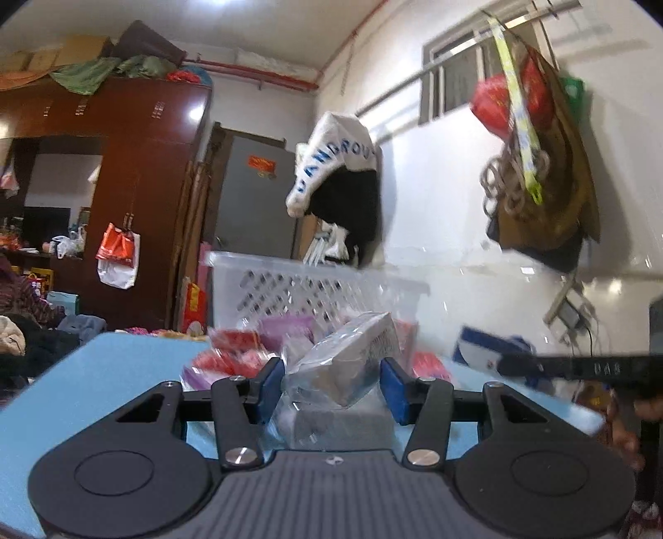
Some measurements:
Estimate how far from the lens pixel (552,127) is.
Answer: 512 millimetres
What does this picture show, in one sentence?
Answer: A black gripper with blue-tipped fingers is at a clear plastic-wrapped pack above a light blue surface in a cluttered room.
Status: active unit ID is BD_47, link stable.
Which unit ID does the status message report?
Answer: The reported unit ID is BD_47.
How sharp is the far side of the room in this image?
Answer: Slightly soft and grainy
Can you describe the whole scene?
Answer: In a cluttered room with white walls, a gripper reaches over a light blue surface holding plastic-wrapped packs and a white plastic basket. A tall dark brown cabinet with items piled on top stands on the left, near a grey door. Bags and clothing hang on the right, some of them from a metal rail.
